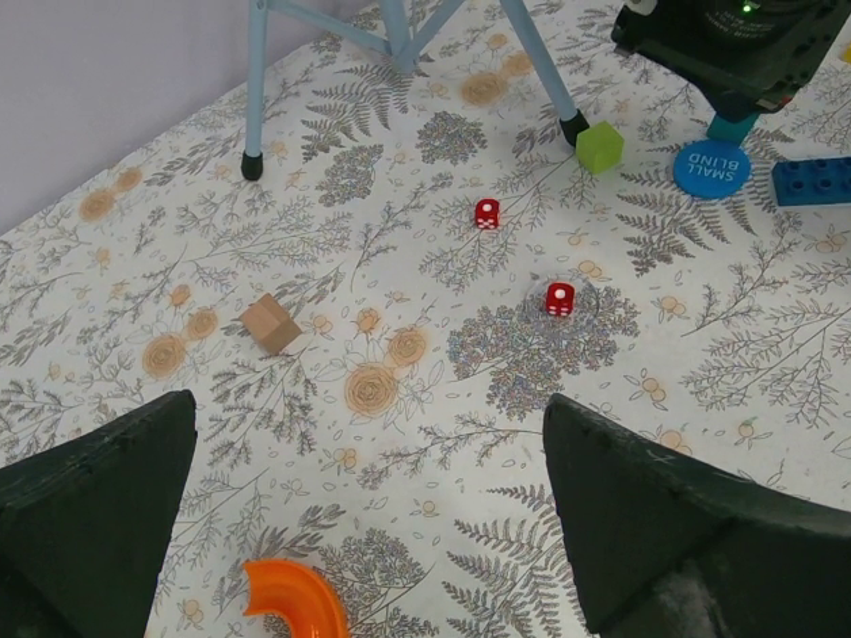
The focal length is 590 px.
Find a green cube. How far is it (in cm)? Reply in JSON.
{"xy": [599, 141], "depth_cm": 43.1}
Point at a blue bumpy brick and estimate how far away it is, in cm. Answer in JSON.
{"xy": [823, 182], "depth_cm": 39.0}
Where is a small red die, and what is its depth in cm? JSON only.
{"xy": [487, 206], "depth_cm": 44.1}
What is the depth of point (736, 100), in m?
0.351
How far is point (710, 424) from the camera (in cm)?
35.6
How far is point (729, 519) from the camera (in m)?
0.071
